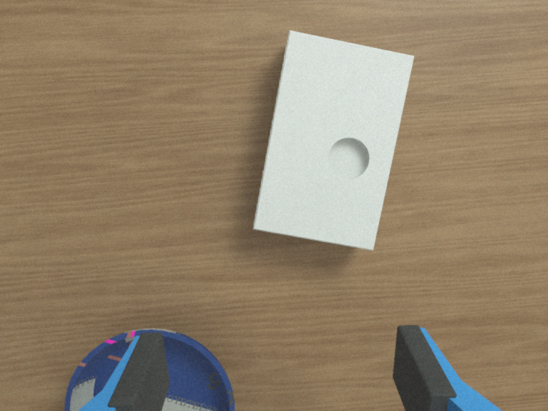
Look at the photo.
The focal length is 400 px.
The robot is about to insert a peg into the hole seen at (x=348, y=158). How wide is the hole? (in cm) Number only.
1.7
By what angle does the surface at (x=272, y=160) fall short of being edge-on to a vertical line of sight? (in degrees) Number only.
90
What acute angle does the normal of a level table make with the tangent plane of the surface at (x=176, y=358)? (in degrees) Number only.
90
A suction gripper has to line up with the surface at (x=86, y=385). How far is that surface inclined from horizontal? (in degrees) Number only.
60
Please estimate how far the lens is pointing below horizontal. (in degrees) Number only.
84
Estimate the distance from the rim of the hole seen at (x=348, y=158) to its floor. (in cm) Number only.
0.4
